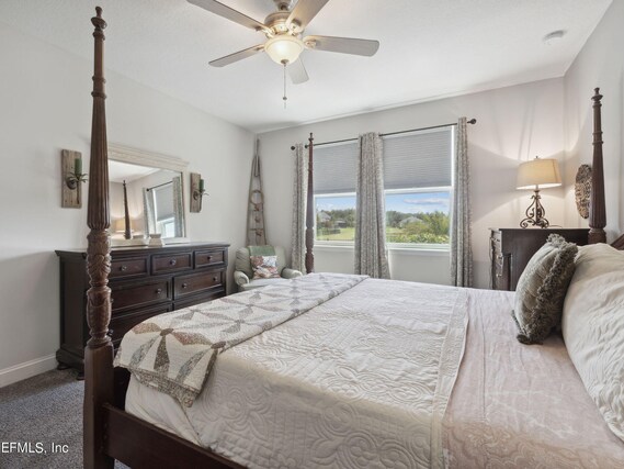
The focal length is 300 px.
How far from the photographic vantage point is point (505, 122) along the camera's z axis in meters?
3.33

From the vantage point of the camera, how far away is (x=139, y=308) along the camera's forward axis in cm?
255

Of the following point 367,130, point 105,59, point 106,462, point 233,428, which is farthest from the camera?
point 367,130

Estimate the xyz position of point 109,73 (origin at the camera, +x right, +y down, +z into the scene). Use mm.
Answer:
(-1928, -1528, 2747)

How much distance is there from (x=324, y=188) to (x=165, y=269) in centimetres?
242

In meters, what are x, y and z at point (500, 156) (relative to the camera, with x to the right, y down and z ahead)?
(2.04, -0.85, 3.36)

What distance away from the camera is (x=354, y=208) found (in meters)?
4.17

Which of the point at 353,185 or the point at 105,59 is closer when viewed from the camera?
the point at 105,59

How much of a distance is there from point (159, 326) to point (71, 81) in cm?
258

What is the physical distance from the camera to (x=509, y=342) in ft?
3.92

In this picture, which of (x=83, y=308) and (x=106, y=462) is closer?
(x=106, y=462)

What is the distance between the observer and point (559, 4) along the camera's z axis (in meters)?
2.14

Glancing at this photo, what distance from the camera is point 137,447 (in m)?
1.07

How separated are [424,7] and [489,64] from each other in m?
1.18

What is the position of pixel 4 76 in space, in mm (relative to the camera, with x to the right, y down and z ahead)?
(-2300, -1181, 2131)

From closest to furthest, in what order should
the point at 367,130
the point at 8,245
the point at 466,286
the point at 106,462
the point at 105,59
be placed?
the point at 106,462 → the point at 8,245 → the point at 105,59 → the point at 466,286 → the point at 367,130

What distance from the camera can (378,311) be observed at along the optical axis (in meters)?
1.61

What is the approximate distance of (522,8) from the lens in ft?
7.03

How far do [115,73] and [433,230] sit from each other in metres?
3.83

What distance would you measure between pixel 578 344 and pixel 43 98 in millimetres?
3600

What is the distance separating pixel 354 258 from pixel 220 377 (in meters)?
3.08

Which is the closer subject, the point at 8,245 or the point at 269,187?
the point at 8,245

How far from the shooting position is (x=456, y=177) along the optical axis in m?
3.49
